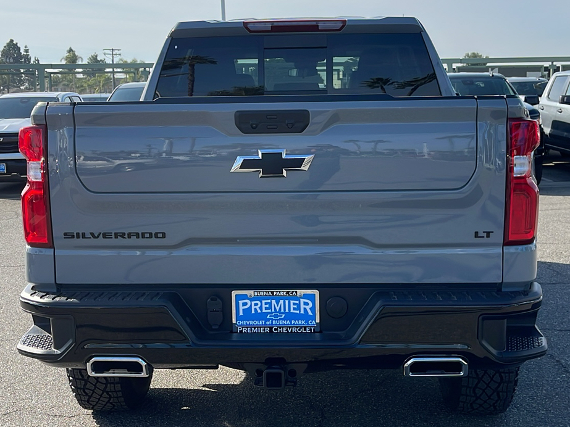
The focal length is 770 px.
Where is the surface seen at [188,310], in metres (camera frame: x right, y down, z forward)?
(-0.40, 0.40, 3.23)

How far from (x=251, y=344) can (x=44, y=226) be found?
99cm

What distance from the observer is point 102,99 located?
1561 centimetres

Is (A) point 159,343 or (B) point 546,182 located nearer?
(A) point 159,343

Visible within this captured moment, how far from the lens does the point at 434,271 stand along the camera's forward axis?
10.3 ft

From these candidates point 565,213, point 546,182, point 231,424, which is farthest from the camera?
point 546,182

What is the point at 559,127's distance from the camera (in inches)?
575

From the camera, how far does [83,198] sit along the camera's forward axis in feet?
10.4

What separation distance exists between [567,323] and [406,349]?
8.86 ft

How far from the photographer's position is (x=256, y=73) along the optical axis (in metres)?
4.56

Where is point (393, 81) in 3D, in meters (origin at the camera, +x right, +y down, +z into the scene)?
(0.64, -0.79, 4.60)

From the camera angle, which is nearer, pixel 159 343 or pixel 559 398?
pixel 159 343

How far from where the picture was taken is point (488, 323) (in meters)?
3.12

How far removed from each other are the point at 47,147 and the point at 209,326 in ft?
3.25

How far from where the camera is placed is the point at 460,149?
3.05 metres

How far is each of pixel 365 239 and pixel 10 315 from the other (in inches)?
149

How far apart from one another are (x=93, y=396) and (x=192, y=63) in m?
1.99

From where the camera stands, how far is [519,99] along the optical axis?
331 cm

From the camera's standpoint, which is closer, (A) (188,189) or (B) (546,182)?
(A) (188,189)

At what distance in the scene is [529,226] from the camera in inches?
123

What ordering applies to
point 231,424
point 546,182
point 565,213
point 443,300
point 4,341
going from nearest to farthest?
point 443,300 → point 231,424 → point 4,341 → point 565,213 → point 546,182

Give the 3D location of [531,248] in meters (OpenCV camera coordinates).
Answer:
(1.01, 0.14, 3.15)

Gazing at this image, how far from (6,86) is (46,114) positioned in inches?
1528
